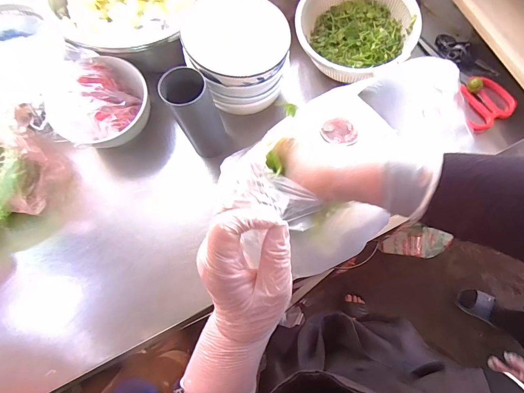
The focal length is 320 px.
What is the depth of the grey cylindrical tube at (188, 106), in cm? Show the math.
Edges: (172, 68), (216, 157)
True span: about 14.7 cm
Span in the image = sqrt((216 - 172)^2 + (157 - 68)^2) = 99 px
Distance = focal length * true span / span in the image = 320 * 14.7 / 99 = 47.5 cm
